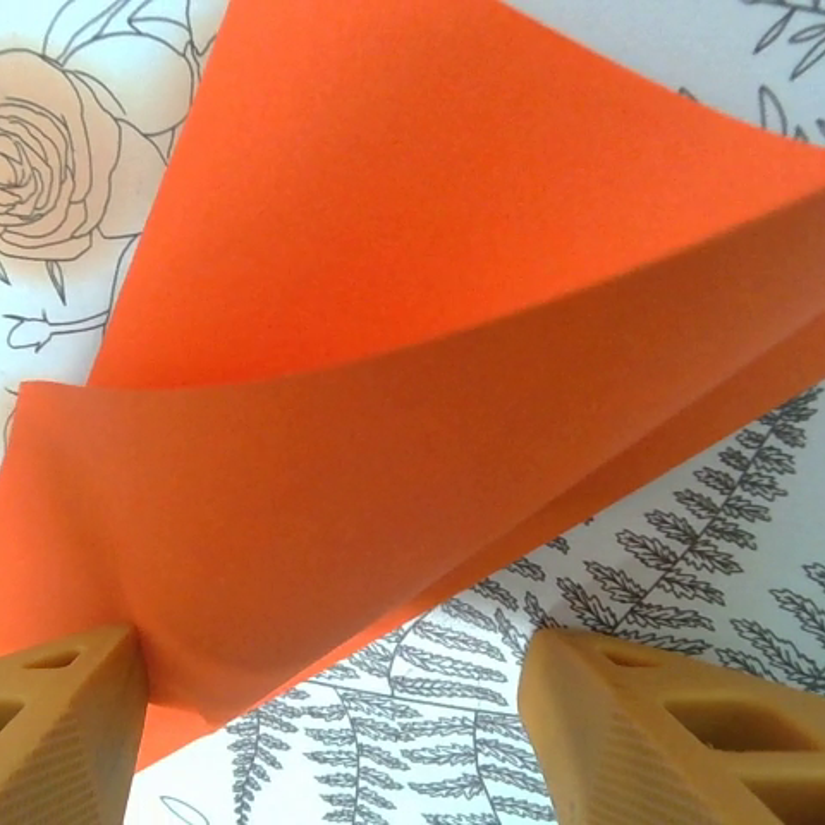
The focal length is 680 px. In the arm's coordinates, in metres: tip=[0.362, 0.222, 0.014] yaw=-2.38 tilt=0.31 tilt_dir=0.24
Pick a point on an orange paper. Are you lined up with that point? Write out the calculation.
Orange paper: at (461, 279)
Where the gripper would land: (342, 658)
Error right in the image ~ 0.014 m
Error up in the image ~ 0.053 m
Image right, in the arm's axes = (cos(yaw), sin(yaw)) = (cos(-2.38), sin(-2.38)) = (-0.724, -0.690)
Image up, in the arm's axes = (-sin(yaw), cos(yaw)) = (0.690, -0.724)
Move = error right * image right + error up * image up = 0.014 * (-0.724, -0.690) + 0.053 * (0.690, -0.724) = (0.026, -0.048) m
New position = tip + move = (0.362, 0.222) + (0.026, -0.048) = (0.388, 0.174) m
Distance to move = sqrt(0.026**2 + (-0.048)**2) = 0.055 m
Lined up (within 0.02 m)? 0.055 >= 0.02, so no
